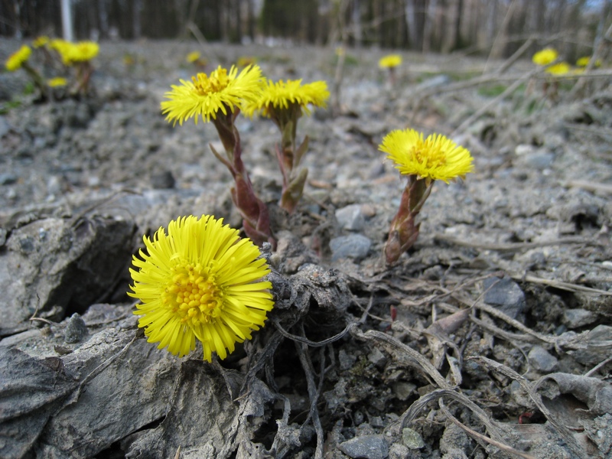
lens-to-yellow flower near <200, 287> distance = 10.3 centimeters
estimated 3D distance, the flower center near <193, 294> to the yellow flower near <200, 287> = 0.2 centimeters
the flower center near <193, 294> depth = 10.3 centimeters
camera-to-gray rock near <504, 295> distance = 14.2 centimeters
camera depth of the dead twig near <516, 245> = 16.2 centimeters
